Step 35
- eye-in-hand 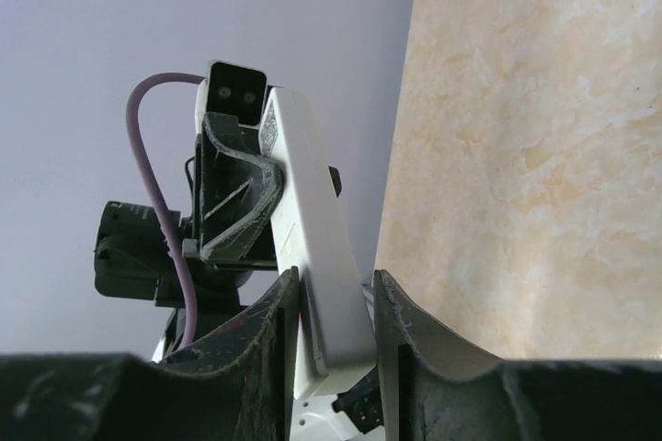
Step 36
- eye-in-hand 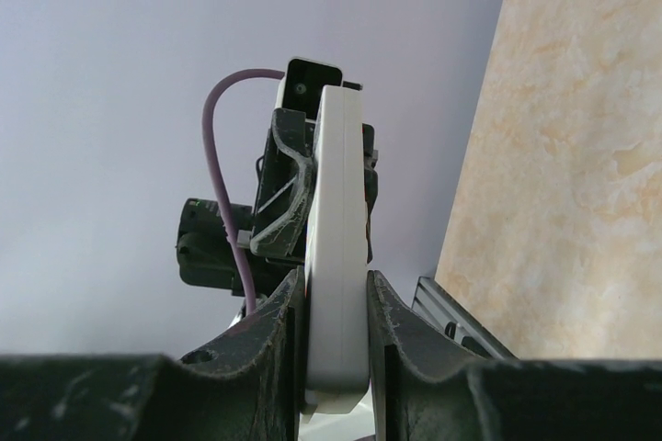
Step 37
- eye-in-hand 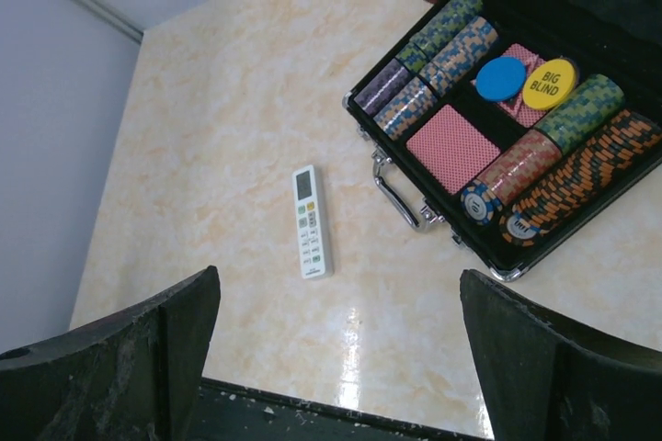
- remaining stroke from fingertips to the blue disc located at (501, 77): 0.303 m.
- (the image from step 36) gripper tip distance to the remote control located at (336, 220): 0.021 m.
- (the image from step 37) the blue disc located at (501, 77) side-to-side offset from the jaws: 0.164 m right.
